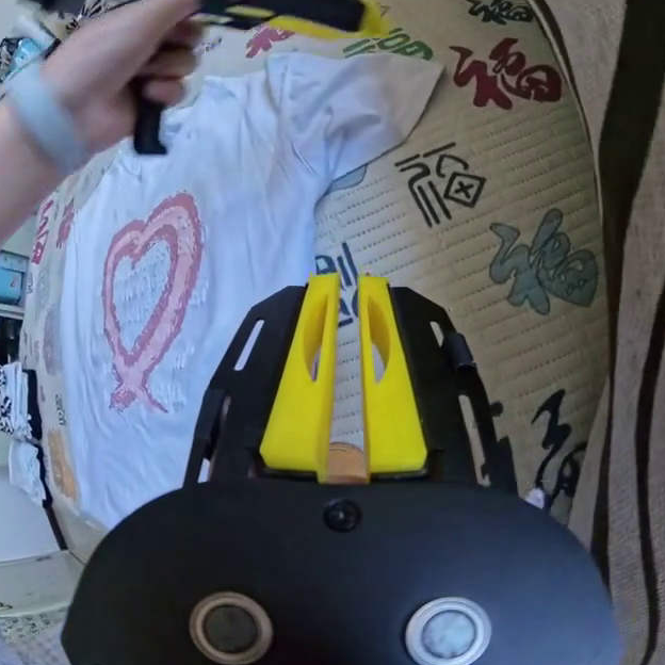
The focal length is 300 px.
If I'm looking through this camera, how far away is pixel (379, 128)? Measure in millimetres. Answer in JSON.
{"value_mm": 227}

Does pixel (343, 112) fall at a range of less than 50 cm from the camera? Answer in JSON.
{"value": true}

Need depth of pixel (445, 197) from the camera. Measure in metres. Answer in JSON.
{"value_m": 0.204}

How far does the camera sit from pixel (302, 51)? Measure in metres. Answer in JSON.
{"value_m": 0.273}

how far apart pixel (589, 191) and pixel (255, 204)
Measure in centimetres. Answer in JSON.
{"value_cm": 29.6}

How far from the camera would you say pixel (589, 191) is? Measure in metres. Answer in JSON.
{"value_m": 0.161}

